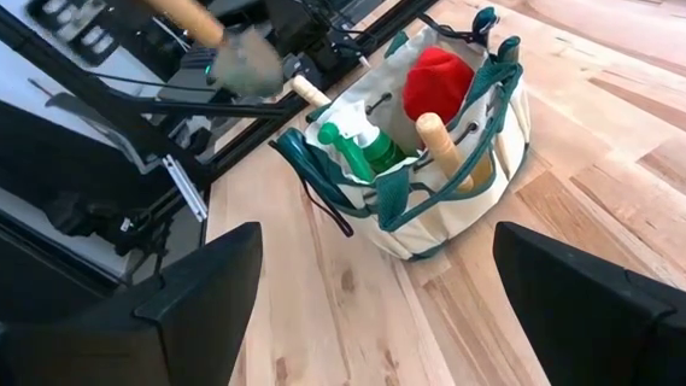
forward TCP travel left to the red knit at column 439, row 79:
21.0 cm
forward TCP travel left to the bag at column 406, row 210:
17.6 cm
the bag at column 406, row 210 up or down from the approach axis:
down
